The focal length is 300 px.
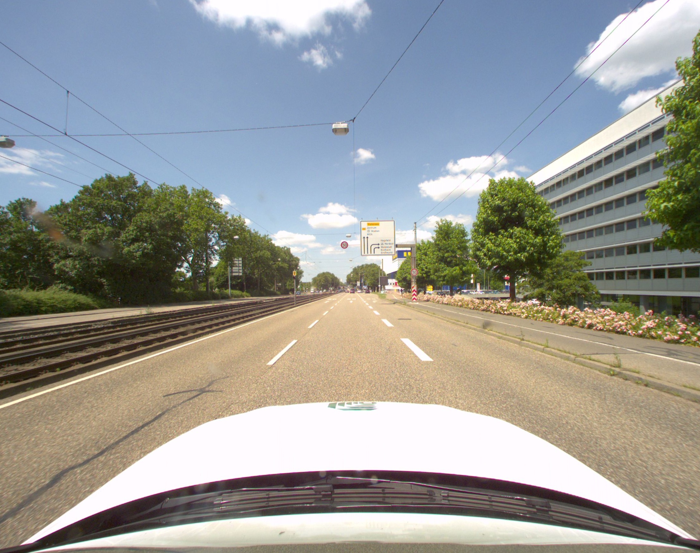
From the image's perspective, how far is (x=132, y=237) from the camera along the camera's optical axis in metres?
29.1

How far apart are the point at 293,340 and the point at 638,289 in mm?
51045

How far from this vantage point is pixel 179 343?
340 inches

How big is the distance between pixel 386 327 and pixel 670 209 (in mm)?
8699

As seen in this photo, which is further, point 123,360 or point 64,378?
point 123,360

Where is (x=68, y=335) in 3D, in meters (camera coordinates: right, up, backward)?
(-10.75, -2.22, -11.29)

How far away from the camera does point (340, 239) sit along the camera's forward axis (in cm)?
3040

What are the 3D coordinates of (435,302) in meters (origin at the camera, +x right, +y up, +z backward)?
(8.37, -2.52, -29.36)

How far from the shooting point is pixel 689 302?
36.5 m

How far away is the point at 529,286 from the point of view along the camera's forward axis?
125 ft

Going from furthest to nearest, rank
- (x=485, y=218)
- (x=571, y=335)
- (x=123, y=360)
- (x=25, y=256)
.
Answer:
(x=25, y=256) → (x=485, y=218) → (x=571, y=335) → (x=123, y=360)

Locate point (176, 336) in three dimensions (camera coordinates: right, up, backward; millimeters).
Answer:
(-6161, -2114, -10491)

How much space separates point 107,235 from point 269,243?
174 ft

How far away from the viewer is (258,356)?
277 inches

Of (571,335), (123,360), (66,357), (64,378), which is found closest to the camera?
(64,378)

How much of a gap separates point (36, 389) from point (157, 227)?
30275mm

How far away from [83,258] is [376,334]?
31.6 metres

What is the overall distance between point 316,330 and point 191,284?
40172 millimetres

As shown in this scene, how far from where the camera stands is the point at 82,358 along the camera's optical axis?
25.1 feet

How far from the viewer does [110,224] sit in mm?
31801

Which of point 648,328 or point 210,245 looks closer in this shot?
point 648,328

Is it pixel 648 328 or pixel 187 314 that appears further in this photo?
pixel 187 314

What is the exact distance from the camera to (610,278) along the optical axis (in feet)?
147
